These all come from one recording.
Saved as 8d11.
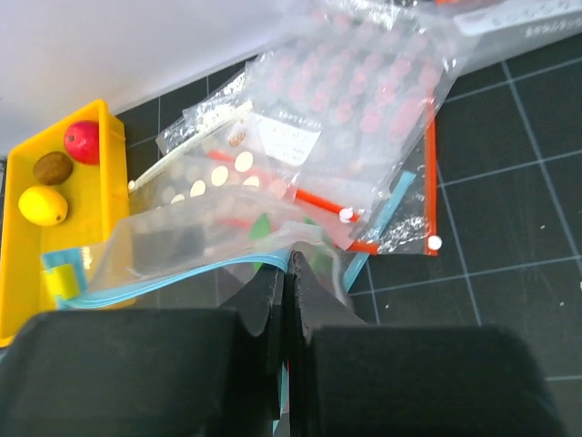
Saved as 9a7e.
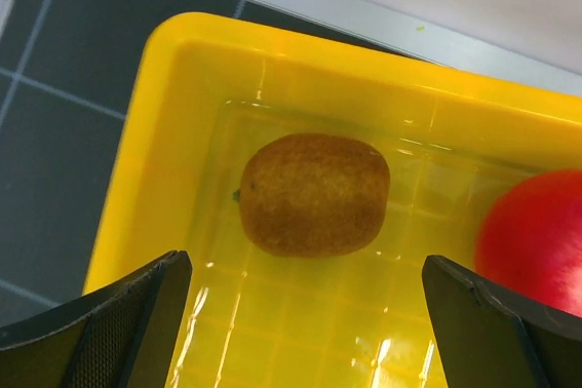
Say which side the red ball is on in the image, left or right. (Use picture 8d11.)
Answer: left
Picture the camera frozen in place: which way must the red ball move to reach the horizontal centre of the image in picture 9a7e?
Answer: left
